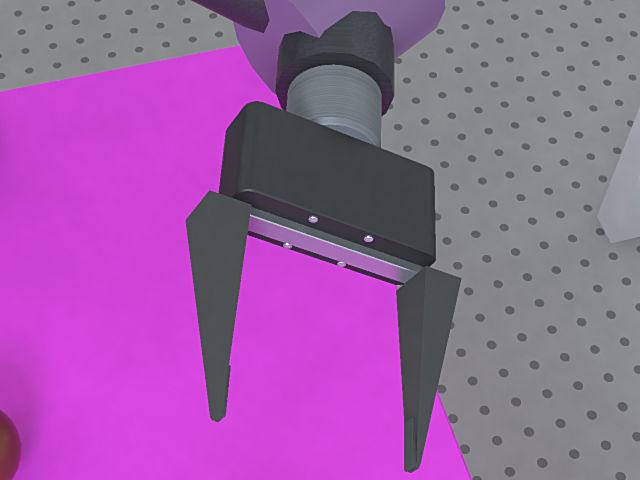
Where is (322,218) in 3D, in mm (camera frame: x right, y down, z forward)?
(1, -11, 586)

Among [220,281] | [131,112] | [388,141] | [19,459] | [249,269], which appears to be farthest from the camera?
[388,141]

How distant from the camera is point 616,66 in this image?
76.33 inches

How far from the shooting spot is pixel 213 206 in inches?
21.93

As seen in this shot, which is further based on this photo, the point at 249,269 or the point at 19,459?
the point at 249,269

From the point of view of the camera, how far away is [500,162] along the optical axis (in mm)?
1812

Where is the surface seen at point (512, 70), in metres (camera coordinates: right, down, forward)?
(0.334, -0.294, 1.928)

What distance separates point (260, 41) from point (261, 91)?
26.1 cm

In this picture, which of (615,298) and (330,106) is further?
(615,298)

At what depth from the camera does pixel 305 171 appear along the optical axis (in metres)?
0.59

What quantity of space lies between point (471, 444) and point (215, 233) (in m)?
1.05

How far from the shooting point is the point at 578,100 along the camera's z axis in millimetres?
1892

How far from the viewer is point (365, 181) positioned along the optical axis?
0.61 m

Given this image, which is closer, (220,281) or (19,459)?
(220,281)

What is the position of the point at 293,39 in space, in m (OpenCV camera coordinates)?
(-0.016, -0.118, 0.656)

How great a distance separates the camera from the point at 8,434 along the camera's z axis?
0.72 metres

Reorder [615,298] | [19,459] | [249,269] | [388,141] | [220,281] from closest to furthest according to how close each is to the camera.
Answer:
[220,281] < [19,459] < [249,269] < [615,298] < [388,141]

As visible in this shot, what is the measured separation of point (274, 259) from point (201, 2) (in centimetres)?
24.6

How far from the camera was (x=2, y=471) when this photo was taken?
0.71 metres

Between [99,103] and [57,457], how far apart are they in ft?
1.05

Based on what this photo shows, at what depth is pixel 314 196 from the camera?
0.59m

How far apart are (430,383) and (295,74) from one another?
7.87 inches

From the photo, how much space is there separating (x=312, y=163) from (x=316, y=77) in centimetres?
6.4
